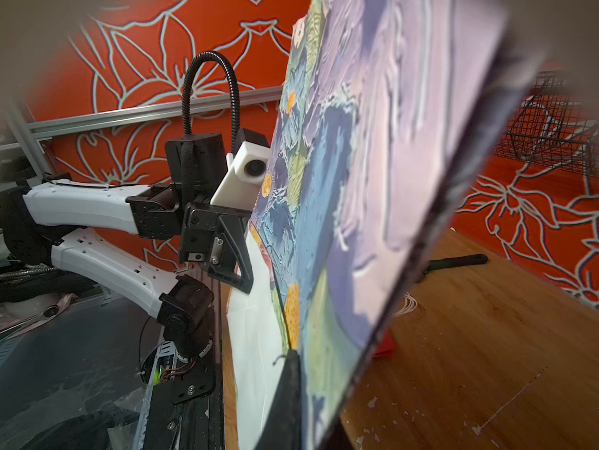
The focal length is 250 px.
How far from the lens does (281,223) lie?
15.3 cm

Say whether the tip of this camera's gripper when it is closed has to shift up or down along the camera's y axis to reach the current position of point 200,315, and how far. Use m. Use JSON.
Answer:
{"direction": "down", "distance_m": 0.103}

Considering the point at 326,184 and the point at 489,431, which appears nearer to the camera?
the point at 326,184

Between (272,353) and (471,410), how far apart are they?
1.350ft

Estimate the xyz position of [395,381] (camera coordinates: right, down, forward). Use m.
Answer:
(0.161, 0.242, 0.423)

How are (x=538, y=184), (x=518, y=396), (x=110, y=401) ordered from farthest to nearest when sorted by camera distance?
1. (x=538, y=184)
2. (x=110, y=401)
3. (x=518, y=396)

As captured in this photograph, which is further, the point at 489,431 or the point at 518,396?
the point at 518,396

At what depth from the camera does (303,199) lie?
11.8 cm

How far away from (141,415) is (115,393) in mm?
81

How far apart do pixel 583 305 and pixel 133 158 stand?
1.035m

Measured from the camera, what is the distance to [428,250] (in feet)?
0.157

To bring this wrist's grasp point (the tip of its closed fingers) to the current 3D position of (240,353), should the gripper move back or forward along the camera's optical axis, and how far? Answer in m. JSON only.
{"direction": "forward", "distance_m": 0.091}

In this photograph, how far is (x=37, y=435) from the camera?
42.5cm

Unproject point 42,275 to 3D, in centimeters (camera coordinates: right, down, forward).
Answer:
(-71.9, 13.0, 71.1)

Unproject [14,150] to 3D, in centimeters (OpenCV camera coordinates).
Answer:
(-68.7, -16.7, 60.7)

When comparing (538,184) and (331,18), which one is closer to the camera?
(331,18)

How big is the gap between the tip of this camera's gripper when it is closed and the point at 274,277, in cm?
6.1

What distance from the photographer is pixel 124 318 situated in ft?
2.067

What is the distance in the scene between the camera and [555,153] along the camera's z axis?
510mm

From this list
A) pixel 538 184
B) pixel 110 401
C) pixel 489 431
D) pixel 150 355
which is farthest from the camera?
pixel 538 184

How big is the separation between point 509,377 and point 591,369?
128mm

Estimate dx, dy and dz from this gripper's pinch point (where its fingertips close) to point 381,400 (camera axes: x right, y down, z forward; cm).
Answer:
(12.9, 20.9, 30.5)

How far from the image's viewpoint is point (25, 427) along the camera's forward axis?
0.439 m

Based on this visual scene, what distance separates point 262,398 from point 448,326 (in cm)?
49.3

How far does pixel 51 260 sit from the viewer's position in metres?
0.401

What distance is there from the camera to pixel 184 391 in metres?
0.450

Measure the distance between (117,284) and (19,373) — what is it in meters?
0.356
